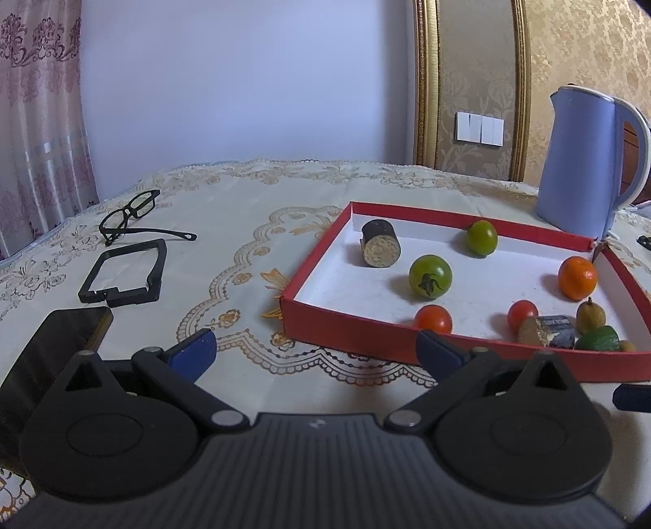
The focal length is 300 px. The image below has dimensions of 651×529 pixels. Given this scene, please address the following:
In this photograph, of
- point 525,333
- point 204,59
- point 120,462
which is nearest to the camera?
point 120,462

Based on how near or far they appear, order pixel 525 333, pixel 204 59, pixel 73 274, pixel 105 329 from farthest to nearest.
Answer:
pixel 204 59 > pixel 73 274 > pixel 105 329 > pixel 525 333

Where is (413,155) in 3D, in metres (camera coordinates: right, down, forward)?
(0.289, -0.307, 0.843)

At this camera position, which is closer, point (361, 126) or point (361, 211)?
point (361, 211)

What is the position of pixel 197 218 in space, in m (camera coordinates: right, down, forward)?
(-0.165, -0.053, 0.392)

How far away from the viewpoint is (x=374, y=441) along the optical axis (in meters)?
0.051

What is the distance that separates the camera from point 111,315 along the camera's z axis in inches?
8.18

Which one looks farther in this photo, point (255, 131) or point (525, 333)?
point (255, 131)

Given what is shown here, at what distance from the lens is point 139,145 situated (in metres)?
0.918

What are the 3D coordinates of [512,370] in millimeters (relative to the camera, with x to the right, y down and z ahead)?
(59, 34, 73)

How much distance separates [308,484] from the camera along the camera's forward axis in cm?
3.9

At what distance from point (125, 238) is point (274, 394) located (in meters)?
0.316

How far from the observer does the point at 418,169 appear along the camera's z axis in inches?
24.29

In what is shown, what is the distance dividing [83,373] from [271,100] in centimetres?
95.7

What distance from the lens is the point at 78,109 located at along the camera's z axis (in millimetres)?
808

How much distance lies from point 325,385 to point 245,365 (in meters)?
0.051

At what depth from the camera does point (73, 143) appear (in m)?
0.847

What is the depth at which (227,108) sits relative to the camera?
867 mm

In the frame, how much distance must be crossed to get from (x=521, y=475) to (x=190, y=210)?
0.467m

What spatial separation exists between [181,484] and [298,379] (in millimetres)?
136

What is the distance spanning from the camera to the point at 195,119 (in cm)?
88.3

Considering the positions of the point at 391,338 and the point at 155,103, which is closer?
the point at 391,338

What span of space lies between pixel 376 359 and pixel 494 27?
104.0 centimetres
